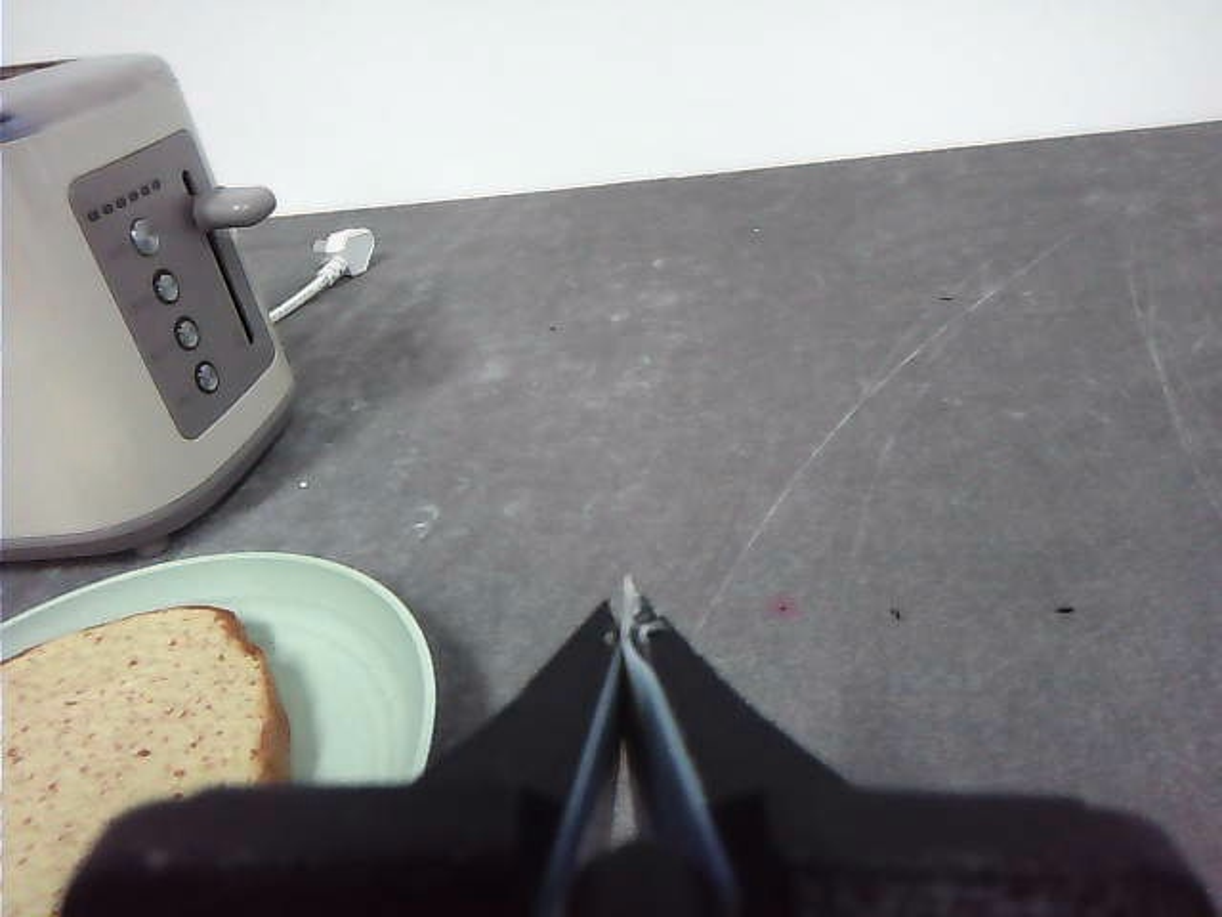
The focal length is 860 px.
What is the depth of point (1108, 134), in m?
0.688
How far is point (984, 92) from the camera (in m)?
0.694
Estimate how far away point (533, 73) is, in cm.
73.1
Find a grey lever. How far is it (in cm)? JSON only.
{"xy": [235, 201], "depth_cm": 36.7}
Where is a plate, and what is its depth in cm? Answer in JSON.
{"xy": [354, 661], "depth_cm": 29.6}
